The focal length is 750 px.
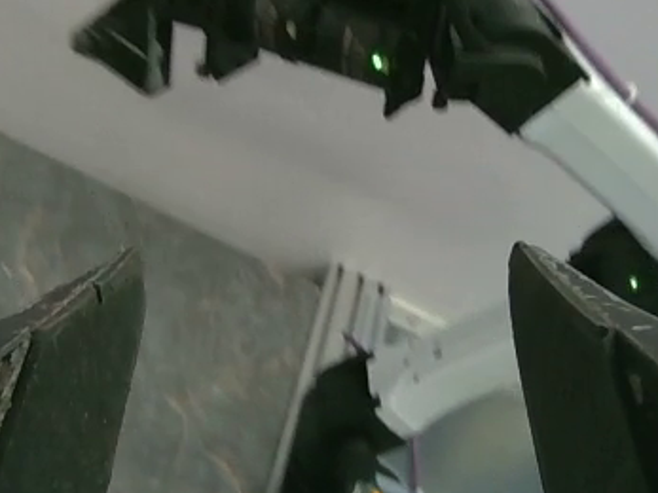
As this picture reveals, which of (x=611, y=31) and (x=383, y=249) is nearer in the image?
(x=611, y=31)

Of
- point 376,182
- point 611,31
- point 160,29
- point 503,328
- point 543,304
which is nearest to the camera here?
point 543,304

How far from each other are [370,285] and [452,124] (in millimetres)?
253

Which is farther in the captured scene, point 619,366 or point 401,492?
point 401,492

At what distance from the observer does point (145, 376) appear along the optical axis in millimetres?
740

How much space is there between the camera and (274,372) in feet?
2.666

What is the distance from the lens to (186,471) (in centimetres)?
69.1

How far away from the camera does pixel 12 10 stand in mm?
835

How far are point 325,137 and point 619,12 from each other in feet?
1.136

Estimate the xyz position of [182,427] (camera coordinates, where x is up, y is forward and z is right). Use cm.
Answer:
(-16.8, 71.9, -13.7)

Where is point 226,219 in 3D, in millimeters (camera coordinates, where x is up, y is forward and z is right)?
(37, 962, -132)

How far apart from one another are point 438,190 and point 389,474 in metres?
0.323

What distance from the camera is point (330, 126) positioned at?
856 millimetres

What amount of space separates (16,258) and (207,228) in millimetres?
246

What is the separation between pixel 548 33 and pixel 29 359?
1.168 ft

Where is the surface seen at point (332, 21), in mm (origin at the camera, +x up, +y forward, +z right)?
(122, 393, 2)

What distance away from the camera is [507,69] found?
386 millimetres

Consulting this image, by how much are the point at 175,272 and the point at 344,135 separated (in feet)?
0.814

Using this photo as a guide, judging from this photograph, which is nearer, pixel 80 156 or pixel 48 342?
pixel 48 342

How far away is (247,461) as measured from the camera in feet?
2.380

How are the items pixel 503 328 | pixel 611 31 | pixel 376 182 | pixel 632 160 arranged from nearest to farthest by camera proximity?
pixel 632 160 < pixel 503 328 < pixel 611 31 < pixel 376 182

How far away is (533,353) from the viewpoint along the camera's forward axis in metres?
0.132

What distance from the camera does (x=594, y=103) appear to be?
0.419 metres
